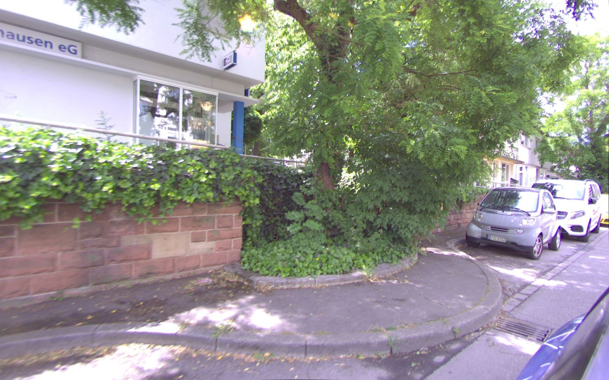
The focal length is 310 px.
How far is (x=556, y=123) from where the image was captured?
25.6m

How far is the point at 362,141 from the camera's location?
5.42 metres

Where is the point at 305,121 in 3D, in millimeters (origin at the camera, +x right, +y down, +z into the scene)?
(76, -926, 4625)

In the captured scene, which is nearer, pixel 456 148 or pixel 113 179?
pixel 113 179

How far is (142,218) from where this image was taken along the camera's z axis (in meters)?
3.66

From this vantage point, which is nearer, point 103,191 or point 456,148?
point 103,191

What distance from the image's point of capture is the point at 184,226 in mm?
4226

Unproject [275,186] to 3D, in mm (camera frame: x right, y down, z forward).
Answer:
(-493, 4, 6214)

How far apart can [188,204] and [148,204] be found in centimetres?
54

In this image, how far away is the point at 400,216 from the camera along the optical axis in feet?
16.9

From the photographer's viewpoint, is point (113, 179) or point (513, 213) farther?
point (513, 213)

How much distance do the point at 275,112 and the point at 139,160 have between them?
2.01 metres

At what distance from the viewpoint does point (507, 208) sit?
7.37 m

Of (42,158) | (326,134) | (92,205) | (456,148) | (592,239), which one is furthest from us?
(592,239)

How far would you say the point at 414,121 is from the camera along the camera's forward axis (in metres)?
4.27

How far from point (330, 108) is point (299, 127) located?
1.09 metres

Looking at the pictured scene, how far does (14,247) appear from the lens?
3128mm

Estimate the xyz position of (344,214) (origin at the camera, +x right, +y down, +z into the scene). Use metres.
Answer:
(0.78, 0.48, 5.55)

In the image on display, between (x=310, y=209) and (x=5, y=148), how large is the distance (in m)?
3.46

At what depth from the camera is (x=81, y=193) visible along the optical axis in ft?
10.8

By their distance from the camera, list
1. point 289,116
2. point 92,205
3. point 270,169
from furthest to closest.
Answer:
1. point 270,169
2. point 289,116
3. point 92,205

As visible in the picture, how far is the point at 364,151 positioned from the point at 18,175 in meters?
4.61

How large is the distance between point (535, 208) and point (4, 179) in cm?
1037
